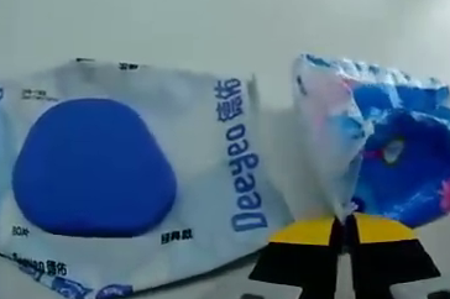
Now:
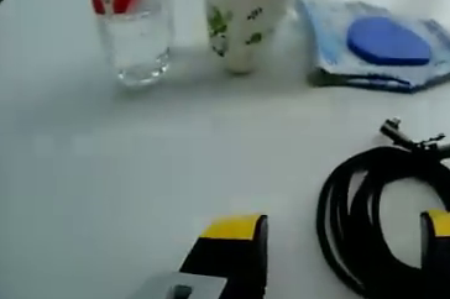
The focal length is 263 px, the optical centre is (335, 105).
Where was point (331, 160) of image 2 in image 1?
out of view
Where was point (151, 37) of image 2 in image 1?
out of view
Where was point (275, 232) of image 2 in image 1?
out of view
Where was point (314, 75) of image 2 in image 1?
out of view
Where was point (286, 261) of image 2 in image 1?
out of view
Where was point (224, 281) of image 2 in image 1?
on the gripper
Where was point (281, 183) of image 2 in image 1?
out of view
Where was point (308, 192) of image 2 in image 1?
out of view
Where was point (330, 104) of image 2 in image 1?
out of view
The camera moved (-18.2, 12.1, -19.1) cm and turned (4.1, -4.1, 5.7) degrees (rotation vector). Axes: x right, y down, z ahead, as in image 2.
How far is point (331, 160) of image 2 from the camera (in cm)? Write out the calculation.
In image 1: out of view, so can't triangulate
Depth by eye ~ 17.0 cm
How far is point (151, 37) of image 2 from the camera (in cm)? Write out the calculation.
In image 1: out of view, so can't triangulate
Depth by eye ~ 13.8 cm
